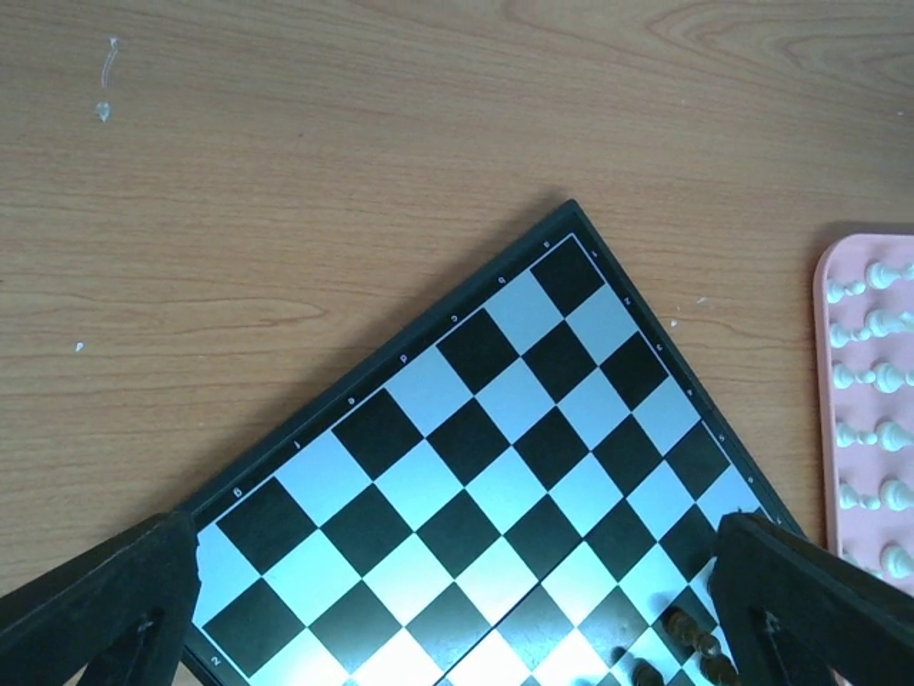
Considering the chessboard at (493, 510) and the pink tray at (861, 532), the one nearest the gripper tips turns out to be the chessboard.
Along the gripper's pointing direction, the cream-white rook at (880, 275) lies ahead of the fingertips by twenty-seven centimetres.
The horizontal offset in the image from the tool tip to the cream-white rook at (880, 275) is twenty-eight centimetres right.
